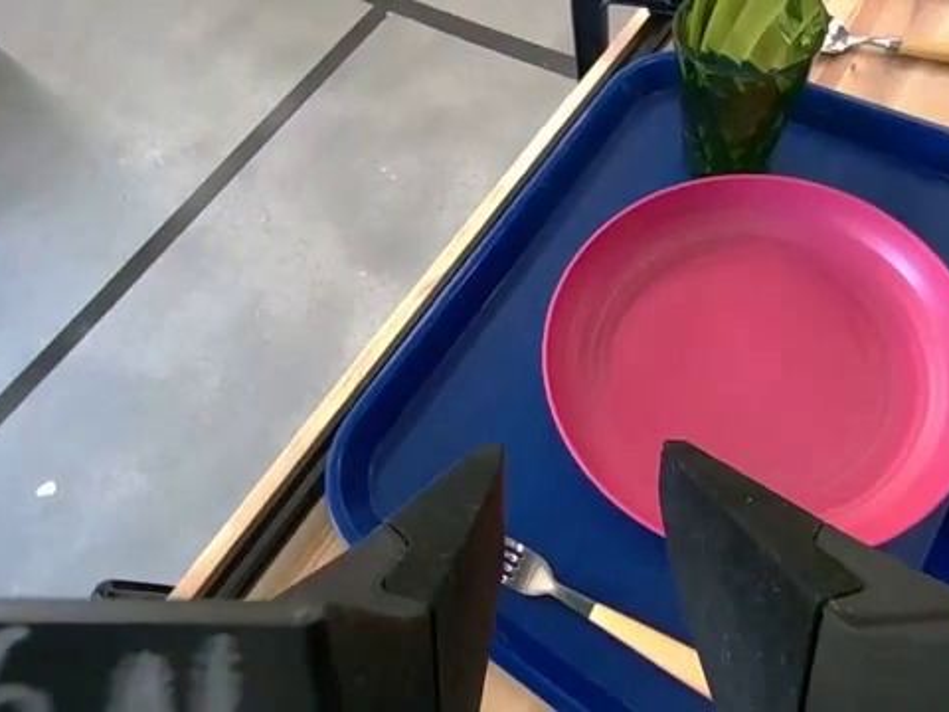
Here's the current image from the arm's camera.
If this photo were cropped to just its right half, would most of the pink plate at (762, 329) survive the crop?
Answer:
Yes.
With 12 o'clock as straight ahead, which is closer to the direction of the pink plate at (762, 329) for a viewer in front of the camera looking back at it: 3 o'clock or 9 o'clock?
Answer:
9 o'clock.
